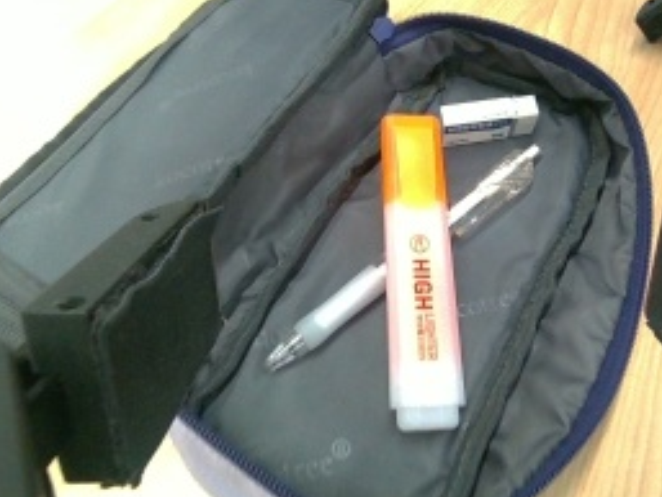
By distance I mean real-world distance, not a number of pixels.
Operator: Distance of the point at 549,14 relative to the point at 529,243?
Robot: I'd say 15.9 cm.
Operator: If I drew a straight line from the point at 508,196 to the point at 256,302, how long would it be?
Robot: Around 11.3 cm, point to point.
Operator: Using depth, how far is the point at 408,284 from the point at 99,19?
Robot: 23.4 cm or so.
